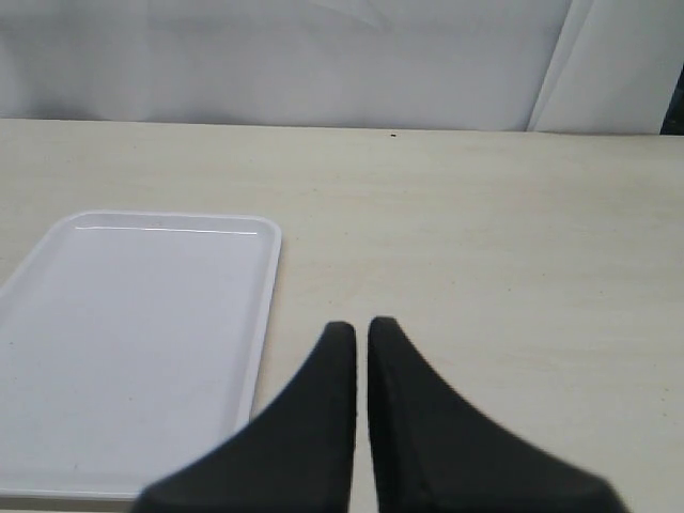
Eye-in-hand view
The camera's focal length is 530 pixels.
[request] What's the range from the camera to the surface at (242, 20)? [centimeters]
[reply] about 63.5cm
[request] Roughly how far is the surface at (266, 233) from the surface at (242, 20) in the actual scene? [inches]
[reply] about 11.9in
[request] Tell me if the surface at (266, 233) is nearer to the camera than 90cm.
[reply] yes
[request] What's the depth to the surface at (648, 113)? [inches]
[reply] about 27.0in
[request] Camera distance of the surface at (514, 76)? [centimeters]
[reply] about 66.4cm
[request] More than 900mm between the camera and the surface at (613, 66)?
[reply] no
